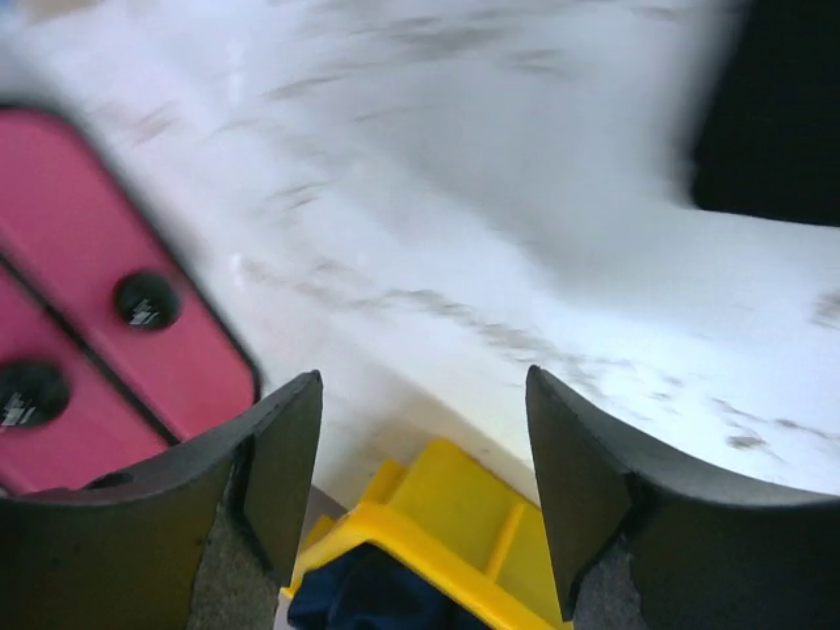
| the yellow plastic bin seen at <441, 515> sideways correction (centimeters; use signs: + is left) | -0.8 |
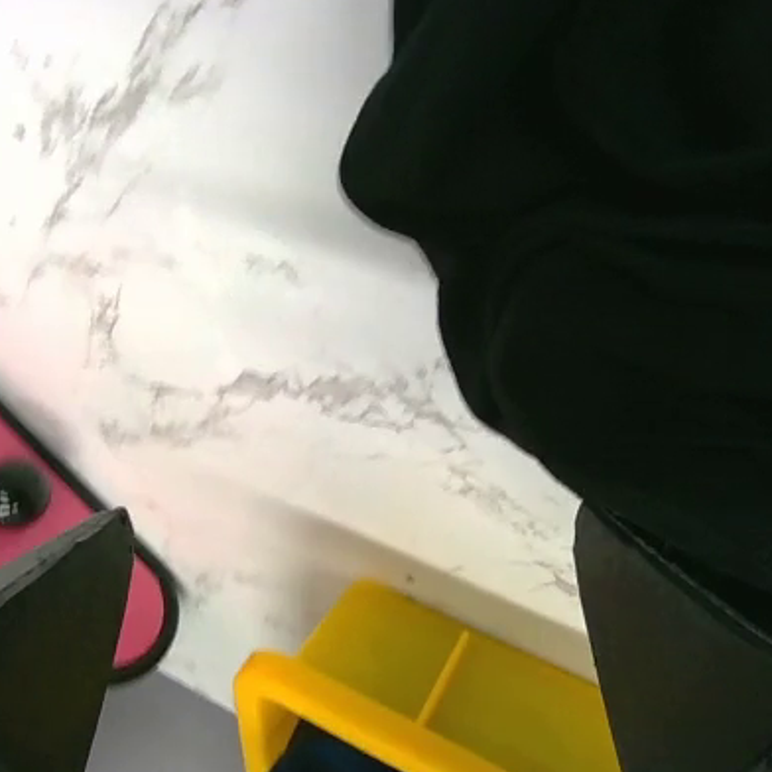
| the yellow plastic bin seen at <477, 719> sideways correction (centimeters; use signs: + is left) | -3.9 |
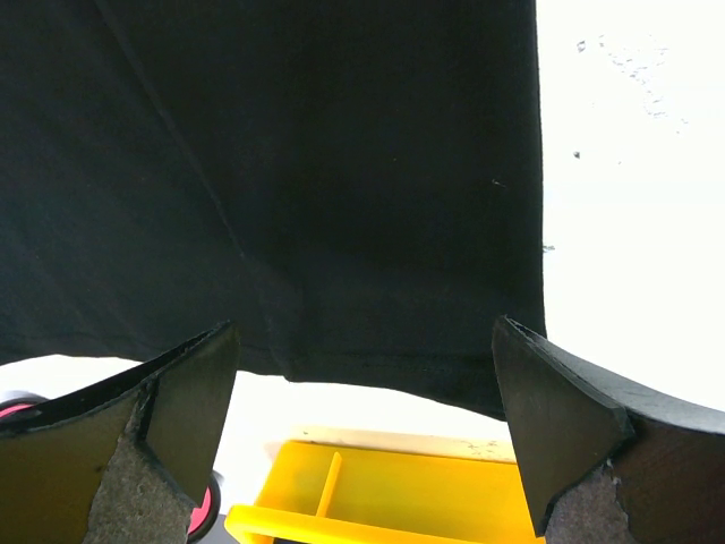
| the black cloth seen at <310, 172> sideways correction (centimeters; positive means left) | 1.8 |
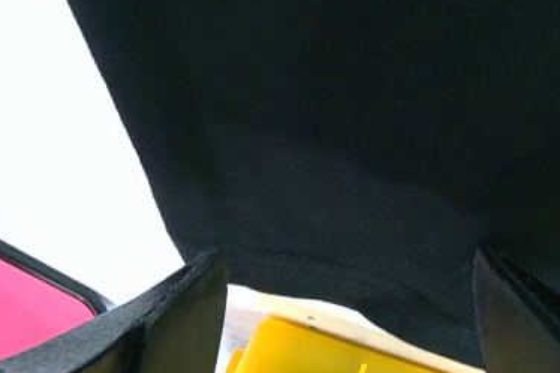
| the black cloth seen at <387, 48> sideways correction (centimeters; count left as positive) | -0.8 |
